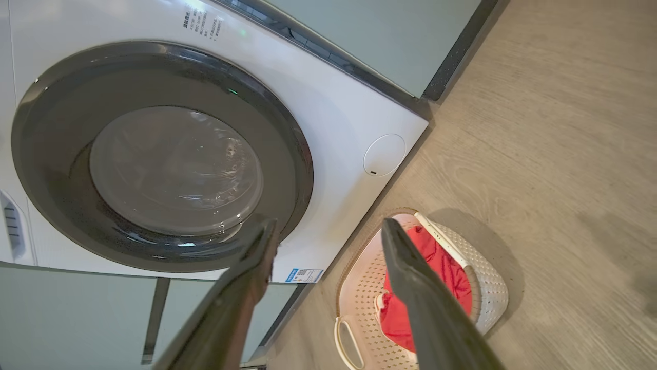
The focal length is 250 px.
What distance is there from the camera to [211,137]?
1.561 feet

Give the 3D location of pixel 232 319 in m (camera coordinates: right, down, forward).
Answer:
(-0.026, 0.038, 0.070)

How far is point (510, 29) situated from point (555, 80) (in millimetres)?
171

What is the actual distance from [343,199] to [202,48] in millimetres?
431

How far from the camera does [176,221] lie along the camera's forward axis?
563mm

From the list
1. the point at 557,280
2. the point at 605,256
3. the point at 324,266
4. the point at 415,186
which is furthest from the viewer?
the point at 324,266

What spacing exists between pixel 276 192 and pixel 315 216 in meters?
0.148

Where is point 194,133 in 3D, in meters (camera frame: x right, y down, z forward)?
(-0.242, -0.093, 0.464)

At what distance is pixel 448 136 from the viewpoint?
57.9 cm

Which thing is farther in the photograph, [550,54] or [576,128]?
[550,54]

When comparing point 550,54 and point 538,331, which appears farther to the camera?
point 550,54

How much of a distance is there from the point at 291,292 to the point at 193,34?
76.8cm

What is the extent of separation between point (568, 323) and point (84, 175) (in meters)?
0.789

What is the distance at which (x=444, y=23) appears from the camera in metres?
0.487

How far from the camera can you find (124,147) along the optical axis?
43.6 cm

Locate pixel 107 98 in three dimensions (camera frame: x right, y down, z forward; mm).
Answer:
(-318, -123, 356)

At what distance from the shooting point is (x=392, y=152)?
1.996 feet

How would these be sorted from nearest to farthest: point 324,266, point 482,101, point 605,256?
point 605,256 → point 482,101 → point 324,266

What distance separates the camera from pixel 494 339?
0.401 metres

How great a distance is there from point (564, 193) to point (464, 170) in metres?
0.175

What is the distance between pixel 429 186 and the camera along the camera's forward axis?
589mm

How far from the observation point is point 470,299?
401 mm

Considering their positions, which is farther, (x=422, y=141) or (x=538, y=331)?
(x=422, y=141)
